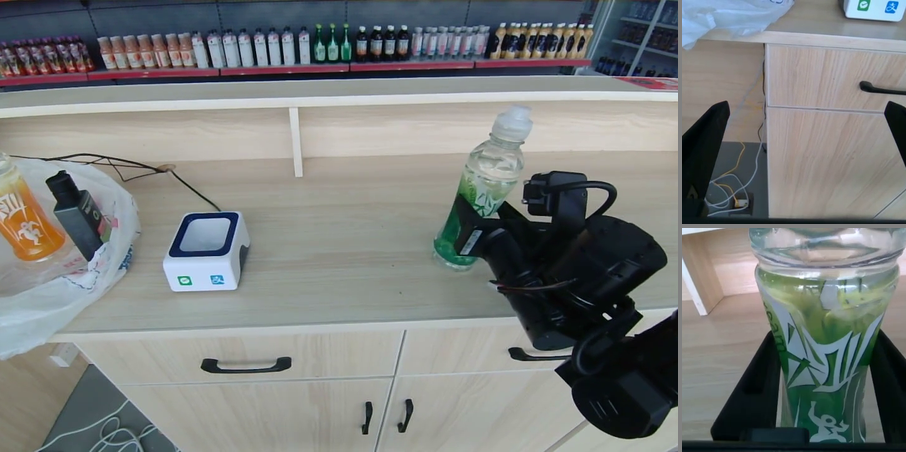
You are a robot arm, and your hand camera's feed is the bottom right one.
In camera coordinates, the surface at [743, 324] has a depth of 15 inches.
Measured from the camera, the surface at [691, 257] is 17 inches away.
distance from the surface at [743, 324] to the surface at [905, 288] is roughly 13 inches
From the viewpoint of this photo, the surface at [707, 424] is 8 inches away.
When the surface at [716, 393] and the surface at [905, 288] are compared by distance to the camera, the closer is the surface at [716, 393].
In this photo, of the surface at [758, 362] and the surface at [903, 278], the one closer to the camera is the surface at [758, 362].
